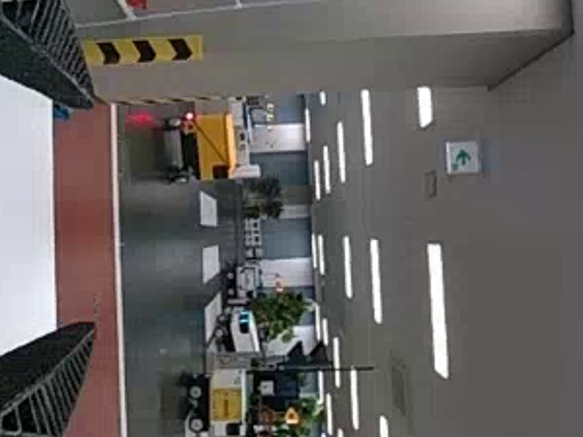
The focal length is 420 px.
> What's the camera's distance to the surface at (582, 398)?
2.31 m
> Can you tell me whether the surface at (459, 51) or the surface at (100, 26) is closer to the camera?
The surface at (100, 26)
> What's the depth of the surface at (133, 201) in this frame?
3.51 m
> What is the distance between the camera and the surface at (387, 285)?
6.00 m
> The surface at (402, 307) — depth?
5.35 m
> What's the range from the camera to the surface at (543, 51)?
2.43 m
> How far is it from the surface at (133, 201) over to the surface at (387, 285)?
3.80 m
